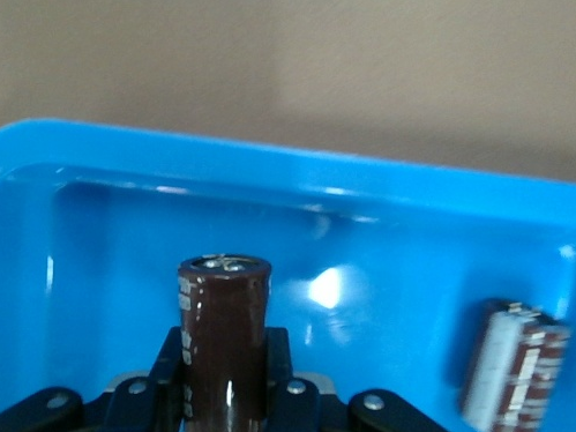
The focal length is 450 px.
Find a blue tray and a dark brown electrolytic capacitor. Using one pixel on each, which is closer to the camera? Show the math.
Blue tray: at (73, 218), depth ≈ 18.0 cm
Dark brown electrolytic capacitor: at (224, 288), depth ≈ 12.8 cm
Depths: 12.8 < 18.0
Closer: dark brown electrolytic capacitor
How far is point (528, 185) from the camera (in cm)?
14.7
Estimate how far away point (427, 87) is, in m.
0.173
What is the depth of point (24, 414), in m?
0.106
